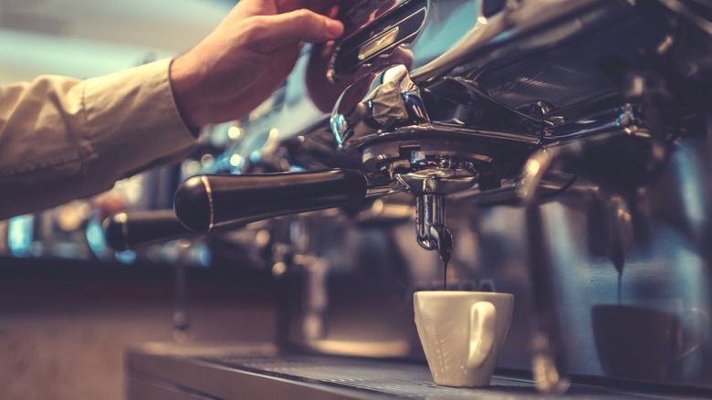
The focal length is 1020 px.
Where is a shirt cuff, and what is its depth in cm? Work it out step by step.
Location: (134, 120)
Endpoints: (123, 70), (145, 167)
Apparent span = √((145 − 123)² + (167 − 70)²) = 99 px
Real span ≈ 8.3 cm
Distance = focal length × real span ÷ apparent span = 1020 × 8.3 ÷ 99 = 85.5 cm
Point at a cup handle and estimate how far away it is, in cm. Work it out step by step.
Location: (481, 332)
Endpoints: (476, 367), (486, 301)
Apparent span = √((486 − 476)² + (367 − 301)²) = 67 px
Real span ≈ 4.2 cm
Distance = focal length × real span ÷ apparent span = 1020 × 4.2 ÷ 67 = 63.9 cm
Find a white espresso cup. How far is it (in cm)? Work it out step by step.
Location: (462, 333)
Endpoints: (459, 386), (464, 291)
Apparent span = √((464 − 459)² + (386 − 291)²) = 95 px
Real span ≈ 6.1 cm
Distance = focal length × real span ÷ apparent span = 1020 × 6.1 ÷ 95 = 65.5 cm
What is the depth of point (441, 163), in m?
0.673
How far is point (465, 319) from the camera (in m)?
0.649
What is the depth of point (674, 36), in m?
0.583
